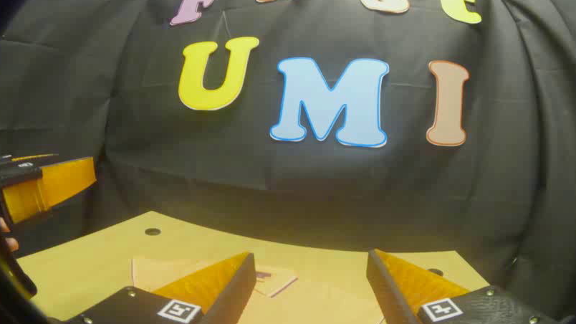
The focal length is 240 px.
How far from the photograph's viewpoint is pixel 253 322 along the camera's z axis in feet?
1.01

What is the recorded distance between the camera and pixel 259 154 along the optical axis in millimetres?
688

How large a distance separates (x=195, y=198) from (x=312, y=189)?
1.309ft

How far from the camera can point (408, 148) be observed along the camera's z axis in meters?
0.59

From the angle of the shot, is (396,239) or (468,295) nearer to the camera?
(468,295)

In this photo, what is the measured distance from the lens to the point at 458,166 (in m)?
0.55

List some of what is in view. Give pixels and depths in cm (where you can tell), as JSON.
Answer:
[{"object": "table", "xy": [96, 257]}, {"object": "black cloth wall", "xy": [318, 186], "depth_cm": 65.1}]

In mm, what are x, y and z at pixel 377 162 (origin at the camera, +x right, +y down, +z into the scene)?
(252, 2, 612)

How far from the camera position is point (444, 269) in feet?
1.45

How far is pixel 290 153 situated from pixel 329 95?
0.22 meters

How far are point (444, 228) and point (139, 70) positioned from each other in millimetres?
1363

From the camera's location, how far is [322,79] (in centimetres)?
64.6

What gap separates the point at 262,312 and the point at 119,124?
3.247 ft

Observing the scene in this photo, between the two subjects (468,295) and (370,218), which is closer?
(468,295)

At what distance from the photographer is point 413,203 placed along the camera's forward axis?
59.1 centimetres

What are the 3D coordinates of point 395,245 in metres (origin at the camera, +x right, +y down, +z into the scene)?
(0.322, 0.296, 0.608)

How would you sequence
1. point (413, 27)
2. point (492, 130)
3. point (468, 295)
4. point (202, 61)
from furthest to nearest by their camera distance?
point (202, 61) → point (413, 27) → point (492, 130) → point (468, 295)

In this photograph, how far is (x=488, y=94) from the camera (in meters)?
0.50
